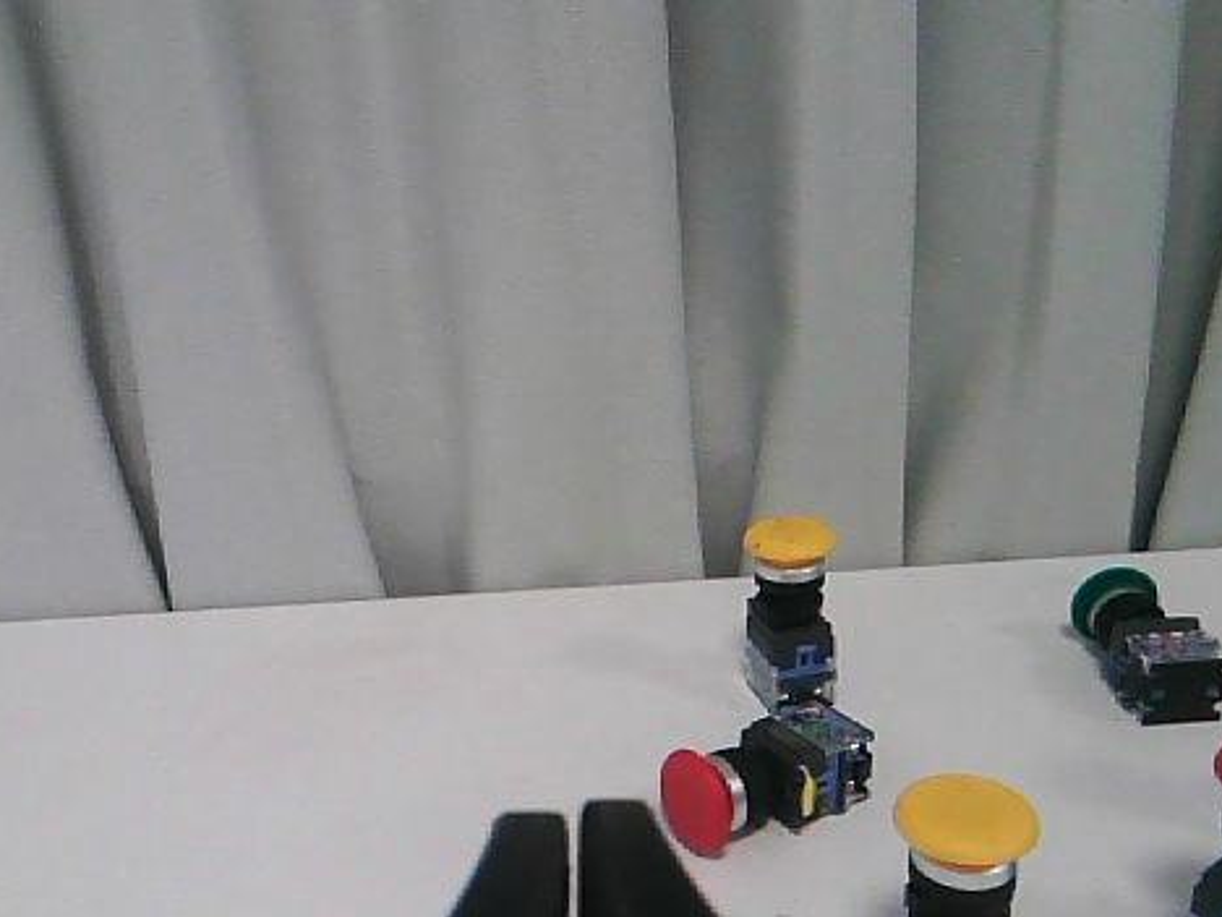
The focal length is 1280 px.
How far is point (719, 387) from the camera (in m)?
0.646
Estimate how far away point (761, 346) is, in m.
0.623
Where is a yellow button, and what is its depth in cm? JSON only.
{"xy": [962, 821], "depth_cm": 34.4}
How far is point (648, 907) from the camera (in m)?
0.095
